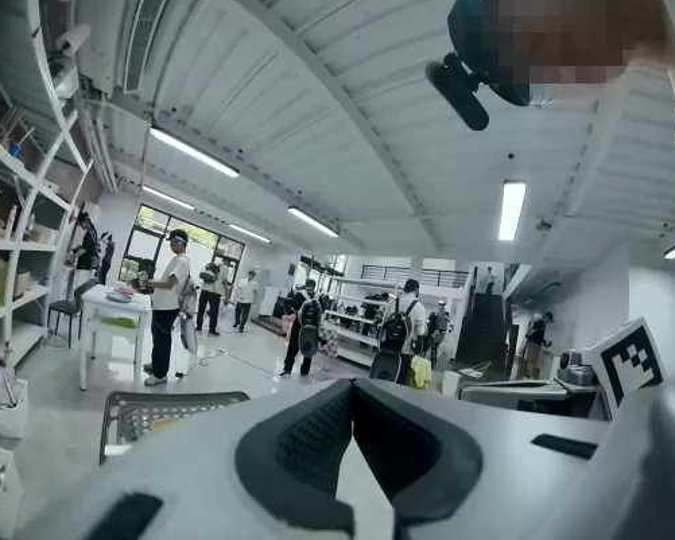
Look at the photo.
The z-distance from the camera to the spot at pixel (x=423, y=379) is 2.09 metres.
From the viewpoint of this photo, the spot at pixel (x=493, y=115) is 1.16 metres away.
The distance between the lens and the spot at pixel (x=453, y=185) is 2.20 metres.
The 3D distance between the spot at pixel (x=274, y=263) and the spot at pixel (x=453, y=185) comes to 4.52 metres.
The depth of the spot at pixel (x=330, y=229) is 3.79 metres.
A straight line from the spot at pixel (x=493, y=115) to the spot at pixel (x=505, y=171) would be 0.77 metres long.
